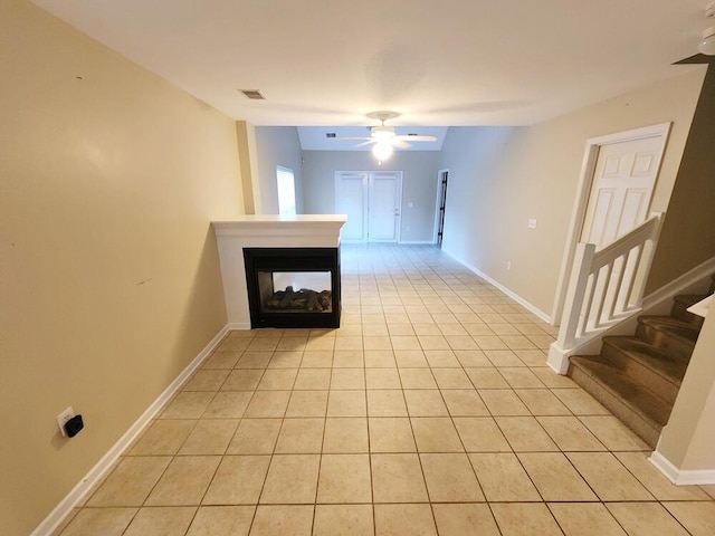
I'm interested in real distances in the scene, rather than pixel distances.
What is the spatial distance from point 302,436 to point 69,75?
2288 mm

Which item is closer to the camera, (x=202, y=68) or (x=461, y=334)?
(x=202, y=68)

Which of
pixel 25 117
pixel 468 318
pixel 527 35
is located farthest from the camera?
pixel 468 318

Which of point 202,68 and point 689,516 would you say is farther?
point 202,68

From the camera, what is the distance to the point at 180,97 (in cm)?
227

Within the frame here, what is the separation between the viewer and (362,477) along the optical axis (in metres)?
1.55

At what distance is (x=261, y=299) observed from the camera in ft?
10.5

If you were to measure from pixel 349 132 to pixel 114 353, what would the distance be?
627 centimetres

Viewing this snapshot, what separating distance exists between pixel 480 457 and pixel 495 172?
13.9ft

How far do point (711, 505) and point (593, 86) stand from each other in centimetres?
272

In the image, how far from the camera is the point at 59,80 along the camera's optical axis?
52.4 inches

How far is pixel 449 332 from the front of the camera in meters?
3.16

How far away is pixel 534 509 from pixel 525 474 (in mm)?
193

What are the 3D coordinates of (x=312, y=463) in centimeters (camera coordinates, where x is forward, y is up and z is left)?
(163, -111, 26)

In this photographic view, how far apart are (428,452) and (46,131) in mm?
2526

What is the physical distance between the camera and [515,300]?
4.00 meters

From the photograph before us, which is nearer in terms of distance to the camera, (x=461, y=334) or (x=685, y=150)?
(x=685, y=150)

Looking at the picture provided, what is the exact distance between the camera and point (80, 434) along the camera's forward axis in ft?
4.76

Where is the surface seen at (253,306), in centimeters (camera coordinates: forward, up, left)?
(316, -43, 115)

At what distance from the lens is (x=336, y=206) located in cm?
785

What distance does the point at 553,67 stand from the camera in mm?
1855

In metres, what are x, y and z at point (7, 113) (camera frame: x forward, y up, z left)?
(1.13, 0.61, 1.39)

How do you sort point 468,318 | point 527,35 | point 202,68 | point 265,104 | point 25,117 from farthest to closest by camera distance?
point 468,318
point 265,104
point 202,68
point 527,35
point 25,117
